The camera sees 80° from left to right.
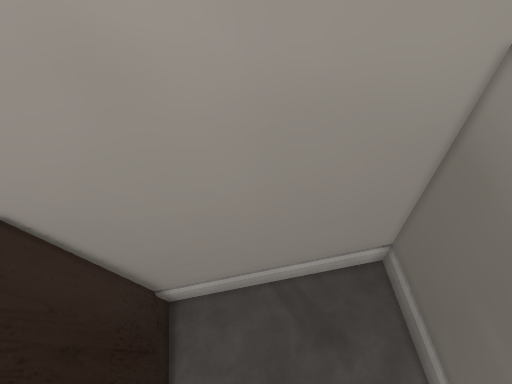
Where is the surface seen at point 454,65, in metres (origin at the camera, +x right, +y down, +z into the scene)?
(0.222, -0.142, 0.339)

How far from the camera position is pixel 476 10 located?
0.29m

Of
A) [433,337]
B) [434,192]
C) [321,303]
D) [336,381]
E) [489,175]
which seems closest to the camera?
[489,175]

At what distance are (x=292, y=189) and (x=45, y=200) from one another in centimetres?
37.7

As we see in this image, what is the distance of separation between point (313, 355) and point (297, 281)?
205 millimetres

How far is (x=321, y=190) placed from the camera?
1.756ft

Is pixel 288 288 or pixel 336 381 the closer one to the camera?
pixel 336 381

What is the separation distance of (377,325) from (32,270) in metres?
0.82

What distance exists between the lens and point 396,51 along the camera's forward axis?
1.024 ft

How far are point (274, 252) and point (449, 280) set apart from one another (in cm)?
37.6

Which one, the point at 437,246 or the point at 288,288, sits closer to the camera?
the point at 437,246

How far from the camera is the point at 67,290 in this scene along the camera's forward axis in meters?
0.56

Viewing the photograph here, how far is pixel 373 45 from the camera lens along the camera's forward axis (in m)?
0.30

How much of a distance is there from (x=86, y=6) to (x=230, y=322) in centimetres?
86.9

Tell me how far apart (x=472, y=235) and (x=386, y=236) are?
0.33m

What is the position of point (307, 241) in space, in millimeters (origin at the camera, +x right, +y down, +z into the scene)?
(126, 121, 739)

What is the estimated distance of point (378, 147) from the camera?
0.45 m

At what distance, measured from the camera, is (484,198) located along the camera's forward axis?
423mm

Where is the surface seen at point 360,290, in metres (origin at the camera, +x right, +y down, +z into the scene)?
(0.309, 0.291, 0.896)

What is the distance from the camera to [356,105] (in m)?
0.37

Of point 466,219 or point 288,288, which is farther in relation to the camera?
point 288,288

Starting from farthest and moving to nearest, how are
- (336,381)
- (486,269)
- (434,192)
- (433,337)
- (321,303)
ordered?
(321,303)
(336,381)
(433,337)
(434,192)
(486,269)

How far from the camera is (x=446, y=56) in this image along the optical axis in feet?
1.07
